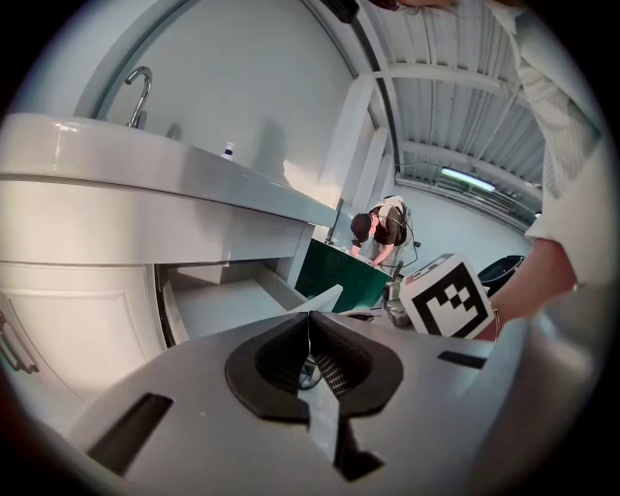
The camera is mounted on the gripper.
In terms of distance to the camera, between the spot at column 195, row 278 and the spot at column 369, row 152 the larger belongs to the spot at column 369, row 152.
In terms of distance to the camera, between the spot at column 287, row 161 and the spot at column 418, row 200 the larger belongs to the spot at column 418, row 200.
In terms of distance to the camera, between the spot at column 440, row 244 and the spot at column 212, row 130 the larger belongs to the spot at column 440, row 244.
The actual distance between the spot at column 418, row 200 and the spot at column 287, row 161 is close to 3.72 m.
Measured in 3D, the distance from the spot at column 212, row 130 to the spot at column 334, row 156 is 1.06 m.
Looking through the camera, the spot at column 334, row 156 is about 1.25 m away.
